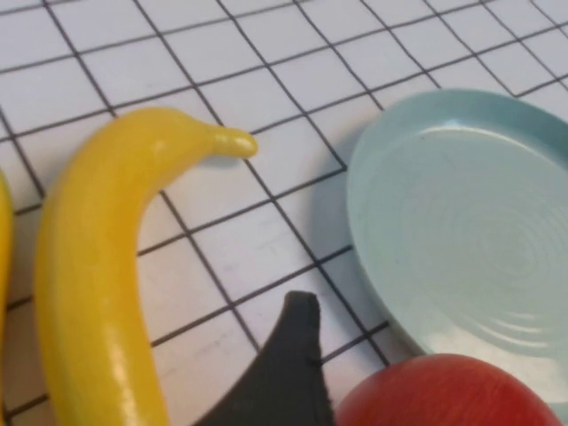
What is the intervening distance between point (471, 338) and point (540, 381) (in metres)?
0.035

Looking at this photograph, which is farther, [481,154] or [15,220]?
[481,154]

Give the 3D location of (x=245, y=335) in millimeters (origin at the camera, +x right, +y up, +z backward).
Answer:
(-15, -48, -225)

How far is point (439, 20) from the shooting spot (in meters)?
0.358

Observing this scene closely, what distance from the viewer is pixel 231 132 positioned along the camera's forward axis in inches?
10.05

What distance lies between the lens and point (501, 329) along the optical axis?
24.3 centimetres

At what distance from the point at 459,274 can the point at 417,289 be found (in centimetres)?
2.5

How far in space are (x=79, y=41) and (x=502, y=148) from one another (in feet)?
0.776

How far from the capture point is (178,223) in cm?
24.6

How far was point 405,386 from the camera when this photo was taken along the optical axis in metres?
0.146

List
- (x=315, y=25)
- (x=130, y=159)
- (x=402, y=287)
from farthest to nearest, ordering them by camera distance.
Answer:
(x=315, y=25)
(x=402, y=287)
(x=130, y=159)

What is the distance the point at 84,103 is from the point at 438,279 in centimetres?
19.2

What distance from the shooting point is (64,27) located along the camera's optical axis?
0.287 meters

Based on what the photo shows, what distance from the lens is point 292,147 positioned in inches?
11.09

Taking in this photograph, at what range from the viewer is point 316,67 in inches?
12.40

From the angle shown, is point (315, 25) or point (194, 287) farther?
point (315, 25)

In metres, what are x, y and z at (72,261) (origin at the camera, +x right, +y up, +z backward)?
(-0.072, -0.014, -0.186)
